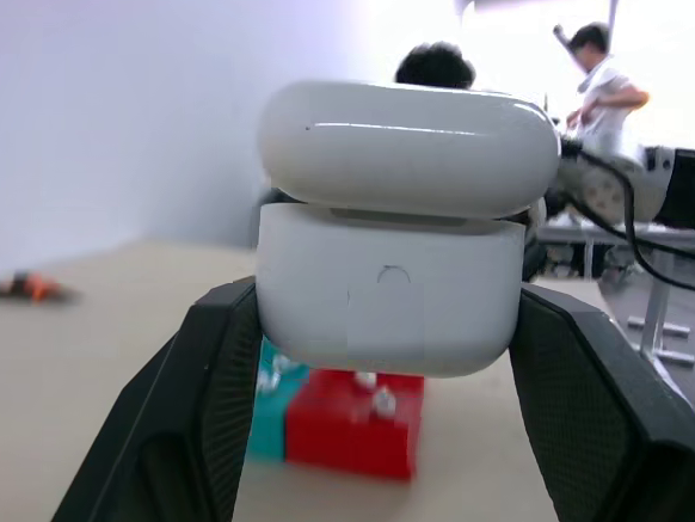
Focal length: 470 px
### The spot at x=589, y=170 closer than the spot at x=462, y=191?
no

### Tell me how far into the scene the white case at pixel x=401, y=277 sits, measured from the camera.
about 8.6 centimeters

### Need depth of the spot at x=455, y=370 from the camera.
about 8.7 centimeters

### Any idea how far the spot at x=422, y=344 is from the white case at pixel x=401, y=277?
about 1.3 centimeters

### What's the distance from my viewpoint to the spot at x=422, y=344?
about 8.6 centimeters

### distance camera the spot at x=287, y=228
about 8.7 centimeters

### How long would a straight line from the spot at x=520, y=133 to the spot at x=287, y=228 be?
about 4.3 centimeters

